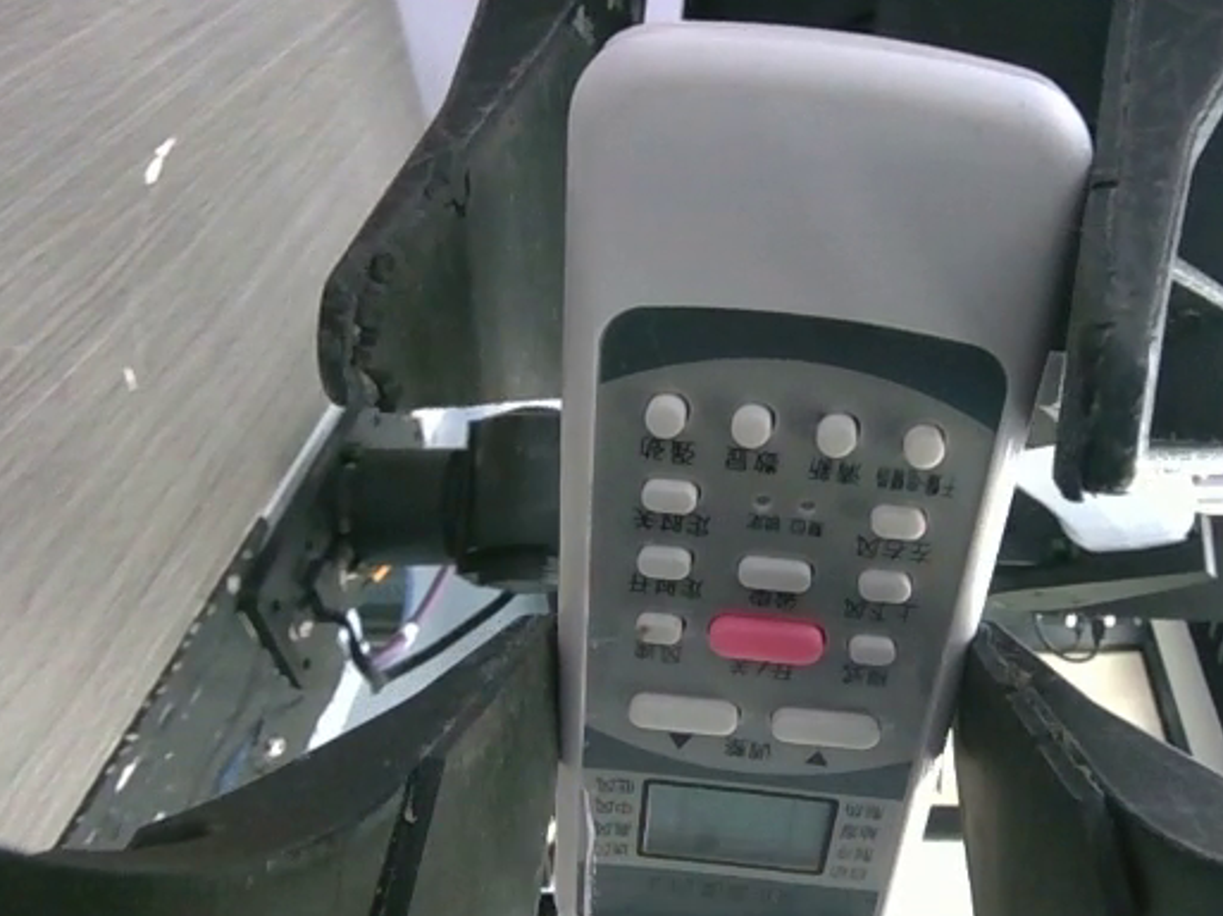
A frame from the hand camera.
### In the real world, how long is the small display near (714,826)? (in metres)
0.024 metres

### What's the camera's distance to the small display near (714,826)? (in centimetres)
13.6 centimetres

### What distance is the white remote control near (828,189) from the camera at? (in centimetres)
10.0 centimetres

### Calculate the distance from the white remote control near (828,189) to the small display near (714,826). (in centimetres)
8.3 centimetres

